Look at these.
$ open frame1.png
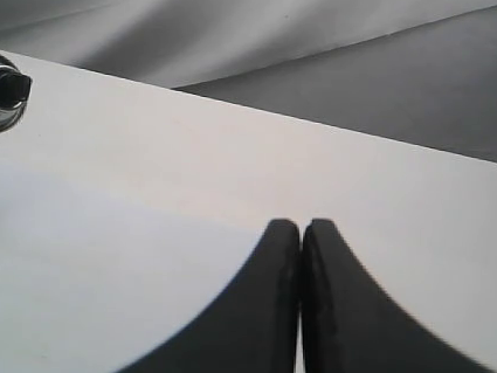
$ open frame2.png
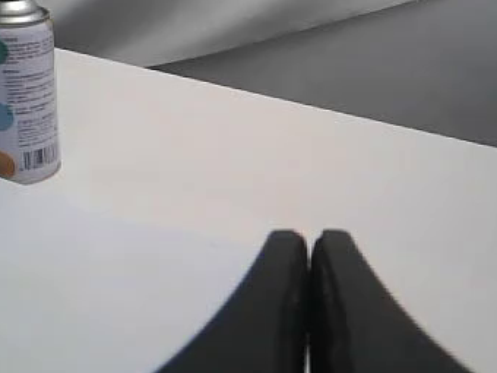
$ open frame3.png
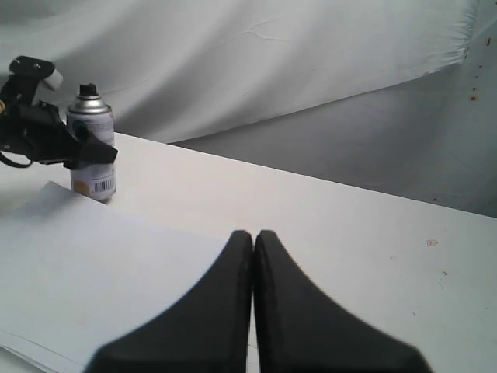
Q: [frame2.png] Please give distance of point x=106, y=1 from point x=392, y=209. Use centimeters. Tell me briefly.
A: Roughly 66.4 cm.
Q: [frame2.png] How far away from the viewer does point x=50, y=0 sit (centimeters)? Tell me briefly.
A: Around 108.8 cm.
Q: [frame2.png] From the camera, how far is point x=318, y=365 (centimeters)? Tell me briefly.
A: Looks like 10.2 cm.
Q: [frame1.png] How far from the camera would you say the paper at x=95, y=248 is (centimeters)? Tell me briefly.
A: It's 48.5 cm away.
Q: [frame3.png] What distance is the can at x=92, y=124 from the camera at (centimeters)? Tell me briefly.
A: Close to 49.7 cm.
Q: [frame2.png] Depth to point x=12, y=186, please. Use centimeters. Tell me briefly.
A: It's roughly 57.1 cm from the lens.
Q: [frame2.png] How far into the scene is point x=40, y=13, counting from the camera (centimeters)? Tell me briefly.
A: Point x=40, y=13 sits about 51.8 cm away.
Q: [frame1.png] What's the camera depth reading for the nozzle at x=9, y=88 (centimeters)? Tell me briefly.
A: Close to 39.9 cm.
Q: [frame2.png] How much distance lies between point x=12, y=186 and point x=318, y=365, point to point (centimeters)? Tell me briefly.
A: Close to 50.7 cm.
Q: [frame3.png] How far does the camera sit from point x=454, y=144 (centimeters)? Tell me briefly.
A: 85.9 cm from the camera.
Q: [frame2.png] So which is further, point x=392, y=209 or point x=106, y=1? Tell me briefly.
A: Looks like point x=106, y=1.
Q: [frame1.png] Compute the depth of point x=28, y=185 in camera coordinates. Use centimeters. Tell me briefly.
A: 57.0 cm, roughly.
